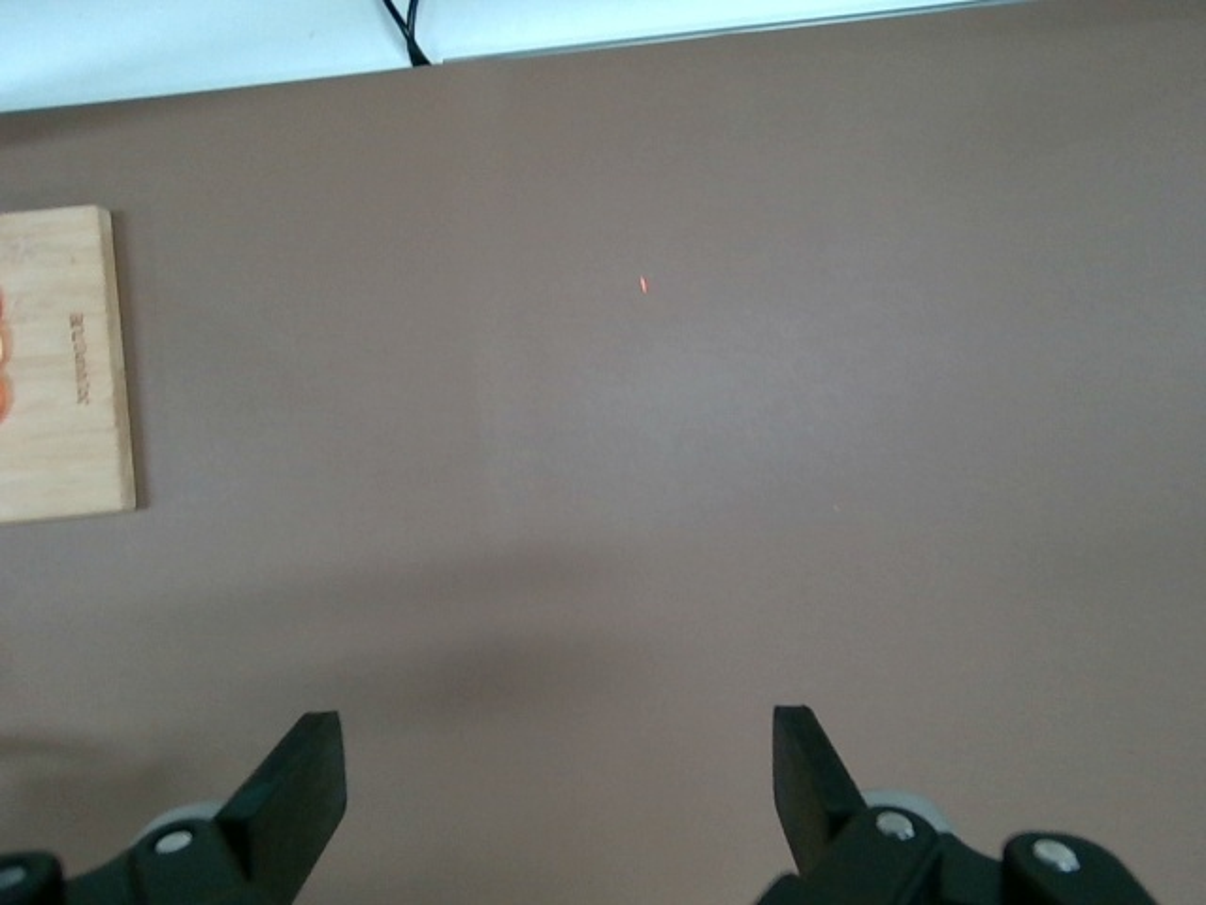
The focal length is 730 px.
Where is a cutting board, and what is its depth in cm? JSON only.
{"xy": [65, 413], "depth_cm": 55.7}
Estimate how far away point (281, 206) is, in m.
0.576
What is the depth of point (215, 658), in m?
0.569
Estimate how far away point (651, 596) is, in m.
0.568
